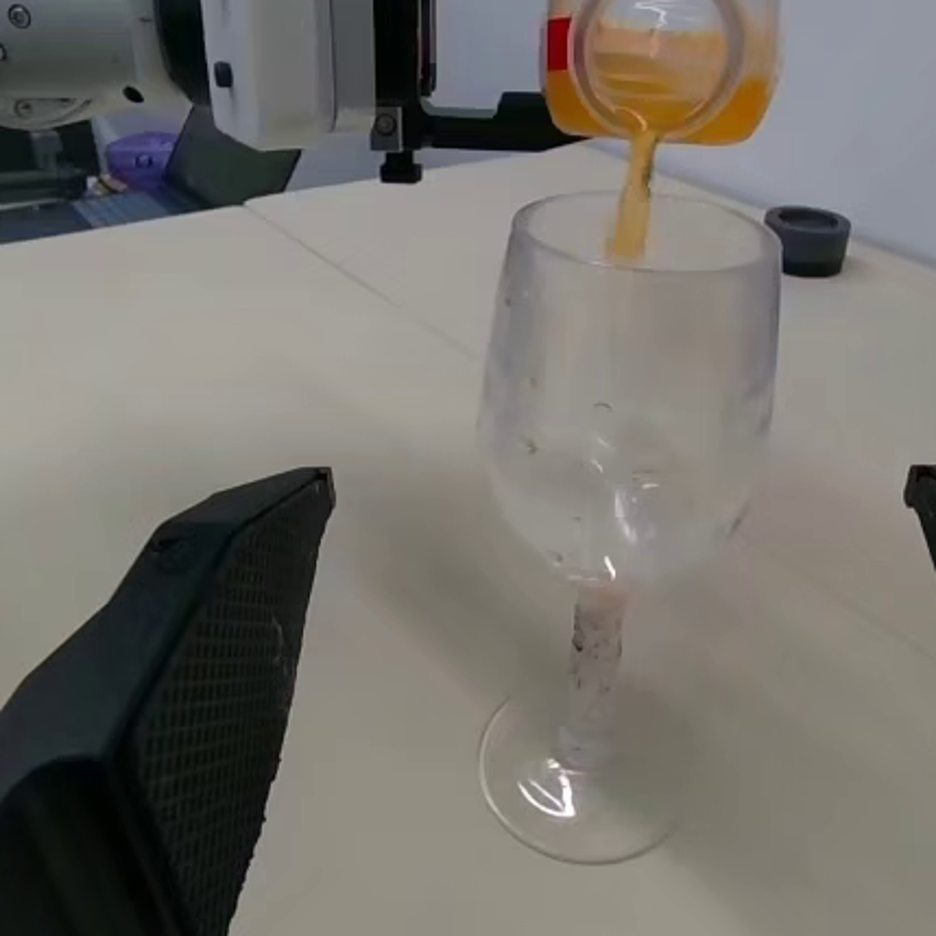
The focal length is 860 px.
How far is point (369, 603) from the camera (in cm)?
32.5
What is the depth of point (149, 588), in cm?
6.9
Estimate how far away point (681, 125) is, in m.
0.178
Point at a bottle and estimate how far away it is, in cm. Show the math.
Pixel: (660, 42)
Edges: (543, 34), (778, 51)
Apparent span = √((778 - 543)² + (51 - 34)²) = 236 px
True span ≈ 4.9 cm
Distance from the camera = focal length · true span / apparent span = 860 · 4.9 / 236 = 17.9 cm
